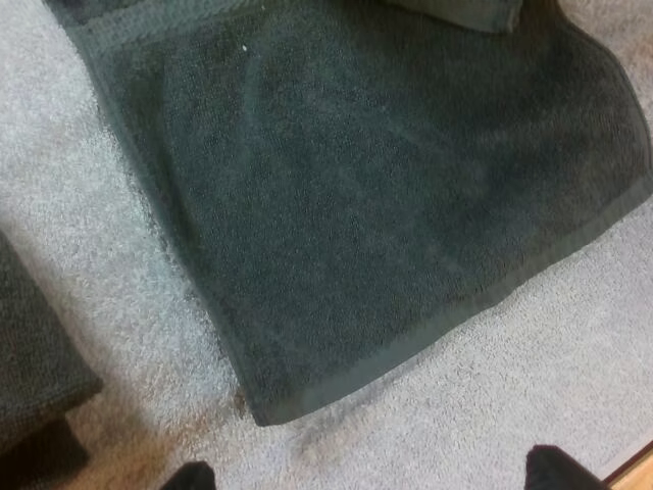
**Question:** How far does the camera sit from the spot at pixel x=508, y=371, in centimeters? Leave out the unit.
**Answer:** 33.5

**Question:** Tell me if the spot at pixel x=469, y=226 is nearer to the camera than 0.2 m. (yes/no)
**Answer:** No.

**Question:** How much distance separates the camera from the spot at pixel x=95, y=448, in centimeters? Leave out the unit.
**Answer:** 28.7

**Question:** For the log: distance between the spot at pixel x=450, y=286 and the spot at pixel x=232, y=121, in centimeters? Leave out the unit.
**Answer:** 14.4

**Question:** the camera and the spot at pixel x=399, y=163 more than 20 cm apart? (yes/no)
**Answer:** Yes.

